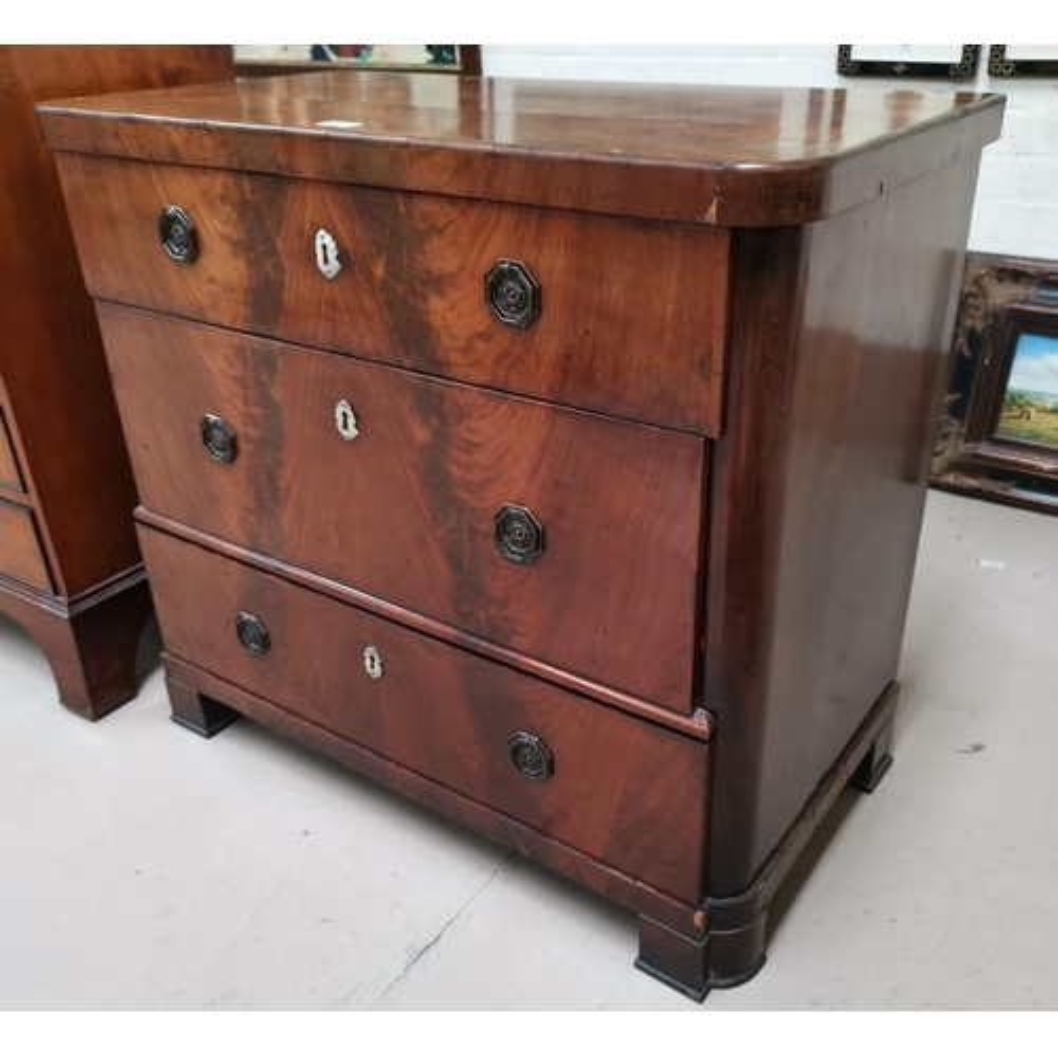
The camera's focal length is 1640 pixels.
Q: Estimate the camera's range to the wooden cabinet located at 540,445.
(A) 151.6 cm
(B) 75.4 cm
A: A
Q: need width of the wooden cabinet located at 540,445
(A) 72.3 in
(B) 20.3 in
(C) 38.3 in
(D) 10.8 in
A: C
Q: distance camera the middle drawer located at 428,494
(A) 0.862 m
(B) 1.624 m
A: B
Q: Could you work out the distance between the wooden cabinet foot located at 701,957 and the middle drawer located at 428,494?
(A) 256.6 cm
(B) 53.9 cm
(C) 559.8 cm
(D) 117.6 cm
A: B
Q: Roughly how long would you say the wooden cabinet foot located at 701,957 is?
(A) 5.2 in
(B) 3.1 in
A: A
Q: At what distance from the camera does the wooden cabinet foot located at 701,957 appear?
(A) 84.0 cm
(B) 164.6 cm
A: B
